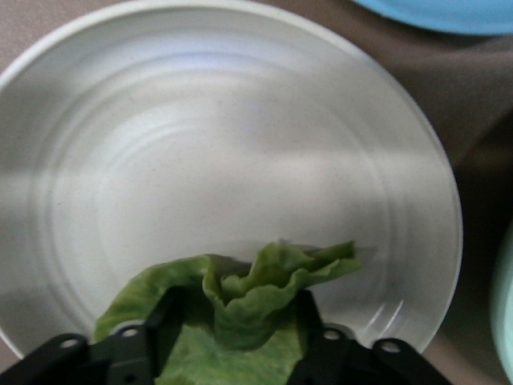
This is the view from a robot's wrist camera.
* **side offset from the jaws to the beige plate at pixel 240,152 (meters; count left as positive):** -0.003
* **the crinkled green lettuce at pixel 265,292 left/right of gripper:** right
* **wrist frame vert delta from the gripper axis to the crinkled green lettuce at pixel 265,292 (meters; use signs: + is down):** -0.026
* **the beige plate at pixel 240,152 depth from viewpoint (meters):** 0.128
